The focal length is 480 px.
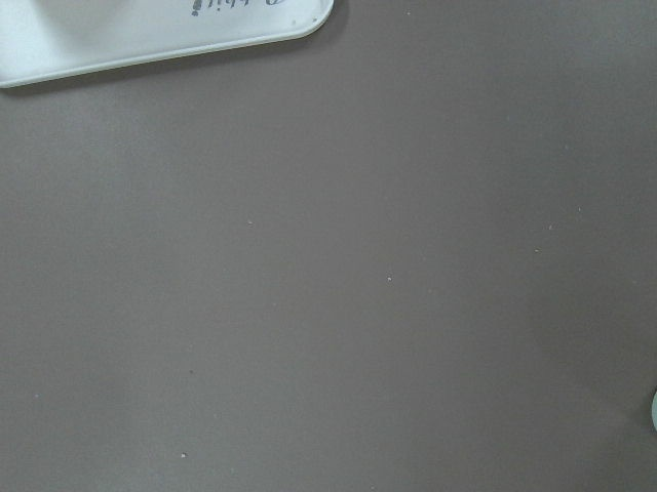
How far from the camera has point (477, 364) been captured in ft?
1.126

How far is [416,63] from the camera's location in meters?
0.366

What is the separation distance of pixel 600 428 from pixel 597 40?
28.4cm

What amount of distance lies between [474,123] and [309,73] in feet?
0.435

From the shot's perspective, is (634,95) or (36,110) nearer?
(634,95)

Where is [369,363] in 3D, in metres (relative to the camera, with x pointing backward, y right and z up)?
(-0.350, 0.029, -0.084)

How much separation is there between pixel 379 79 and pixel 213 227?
0.563ft

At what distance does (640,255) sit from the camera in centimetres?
34.0

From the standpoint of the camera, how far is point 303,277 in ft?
1.178

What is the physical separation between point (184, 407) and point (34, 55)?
310 mm

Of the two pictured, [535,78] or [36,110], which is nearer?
[535,78]

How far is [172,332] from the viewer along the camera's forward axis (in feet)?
1.194

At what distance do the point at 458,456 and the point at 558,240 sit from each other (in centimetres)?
17.1

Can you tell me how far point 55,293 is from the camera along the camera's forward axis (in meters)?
0.375

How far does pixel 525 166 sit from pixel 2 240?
41.2cm

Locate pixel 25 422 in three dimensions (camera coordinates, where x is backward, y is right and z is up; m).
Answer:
(-0.368, -0.235, -0.135)

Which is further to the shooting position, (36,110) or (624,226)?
(36,110)

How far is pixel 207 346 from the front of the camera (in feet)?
1.183

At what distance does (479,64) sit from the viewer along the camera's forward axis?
362 mm

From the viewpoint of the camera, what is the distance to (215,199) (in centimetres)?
37.1

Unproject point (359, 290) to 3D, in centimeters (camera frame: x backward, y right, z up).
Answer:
(-35.5, 2.3, -3.1)
